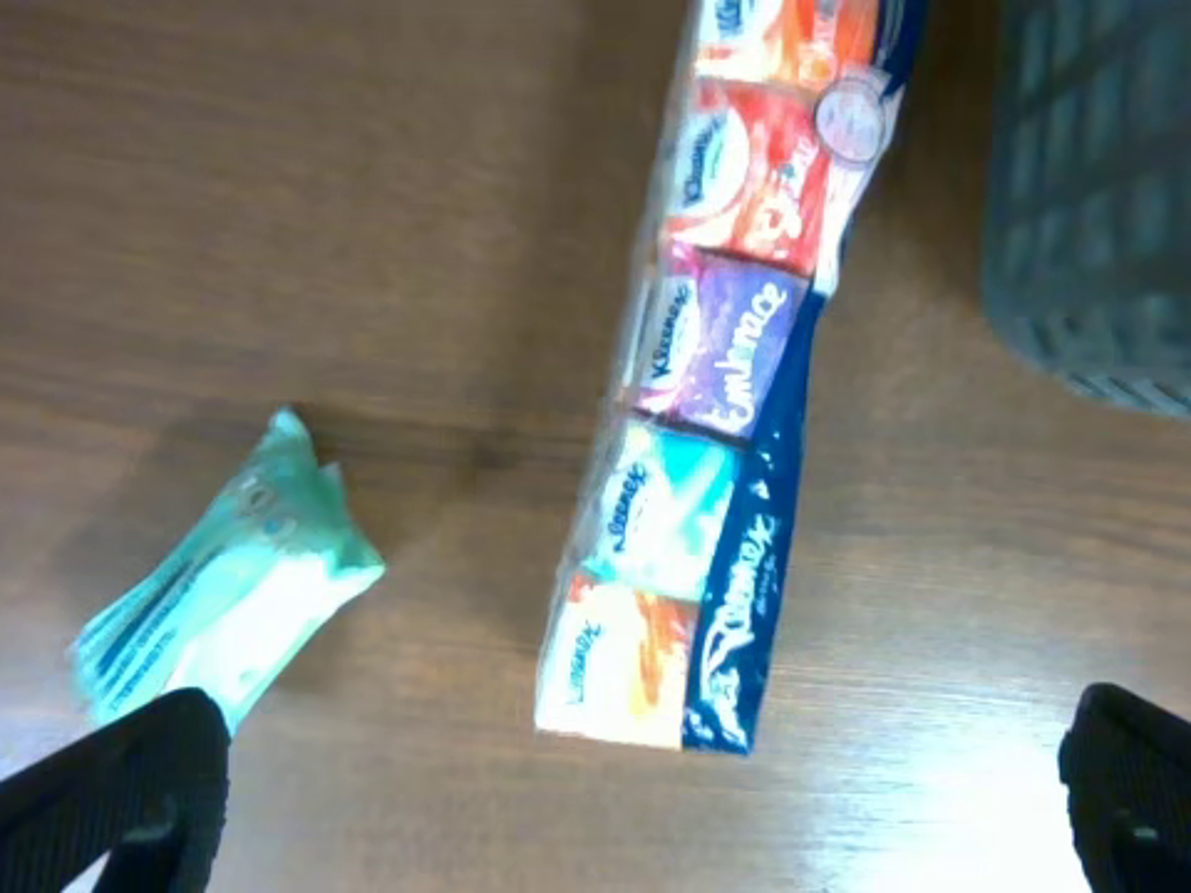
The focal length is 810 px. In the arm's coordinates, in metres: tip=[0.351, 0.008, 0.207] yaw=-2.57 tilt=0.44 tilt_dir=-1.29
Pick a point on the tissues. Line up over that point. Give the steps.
Tissues: at (229, 576)
Going straight down, the gripper lands at: (604, 538)
Gap right in the picture: about -0.115 m
Gap up in the picture: about -0.013 m
Picture right, in the arm's axes = (cos(yaw), sin(yaw)) = (cos(-2.57), sin(-2.57)) = (-0.841, -0.541)
Picture up, in the arm's axes = (-sin(yaw), cos(yaw)) = (0.541, -0.841)
Move = gap right * picture right + gap up * picture up = -0.115 * (-0.841, -0.541) + (-0.013) * (0.541, -0.841) = (0.090, 0.073) m
New position = tip + move = (0.351, 0.008) + (0.090, 0.073) = (0.441, 0.081) m
Length of the move = sqrt(0.090^2 + 0.073^2) = 0.116 m
Lined up before moving (within 0.02 m)? 0.116 >= 0.02, so no
